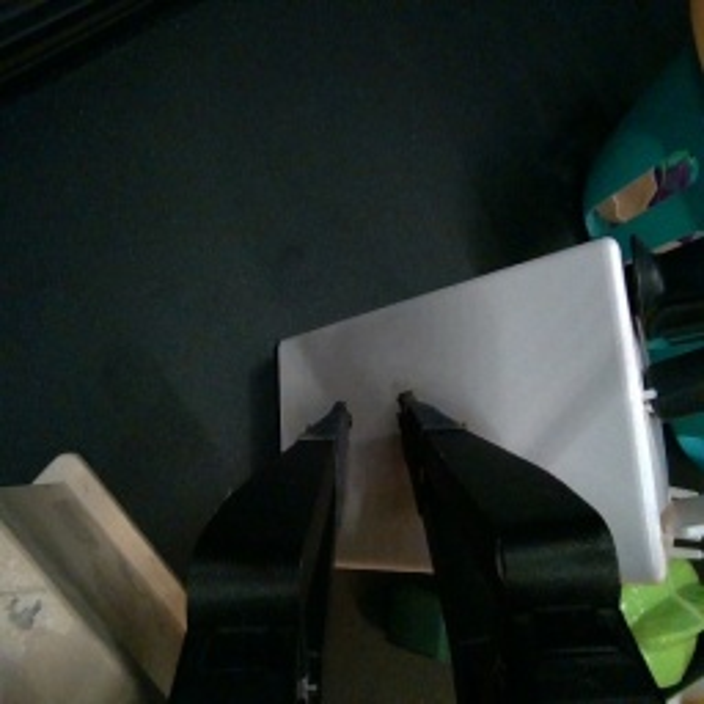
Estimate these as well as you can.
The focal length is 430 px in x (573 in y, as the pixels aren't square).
Depth estimate for the spot at pixel (180, 81), please.

Roughly 7.3 inches

Any idea how far the table at (248, 193) is from the spot at pixel (422, 273)?

Roughly 3.5 inches

how far away is the spot at pixel (482, 202) from the camera in this shot

Roughly 9.3 inches

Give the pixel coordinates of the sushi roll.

Can't see any sushi roll

